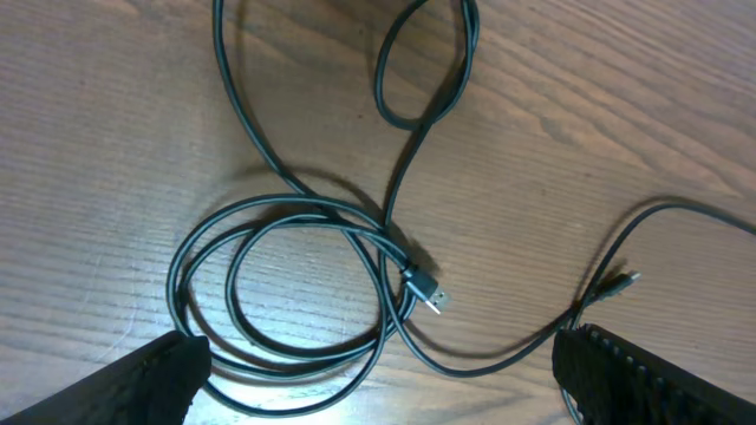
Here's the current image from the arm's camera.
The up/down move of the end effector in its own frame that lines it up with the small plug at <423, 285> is 68 mm down.
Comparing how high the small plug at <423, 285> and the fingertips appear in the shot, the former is higher.
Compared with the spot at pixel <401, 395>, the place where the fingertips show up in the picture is higher.
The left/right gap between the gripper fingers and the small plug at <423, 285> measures 26 mm to the right.
